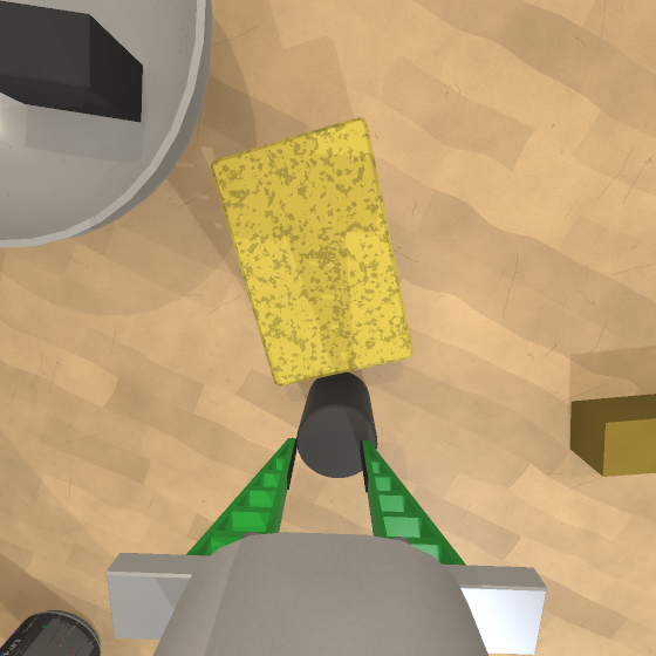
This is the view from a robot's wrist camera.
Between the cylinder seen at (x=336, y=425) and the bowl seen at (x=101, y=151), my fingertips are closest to the cylinder.
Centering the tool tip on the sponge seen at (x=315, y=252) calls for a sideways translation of 6 mm to the left.
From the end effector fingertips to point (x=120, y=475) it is 163 mm.
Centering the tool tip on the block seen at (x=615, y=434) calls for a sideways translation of 148 mm to the right.
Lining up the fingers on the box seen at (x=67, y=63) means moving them 106 mm to the left and 162 mm up.
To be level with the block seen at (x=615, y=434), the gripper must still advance 18 mm.
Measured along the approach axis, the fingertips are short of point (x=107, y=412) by 55 mm.
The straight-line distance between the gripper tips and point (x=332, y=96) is 173 mm.
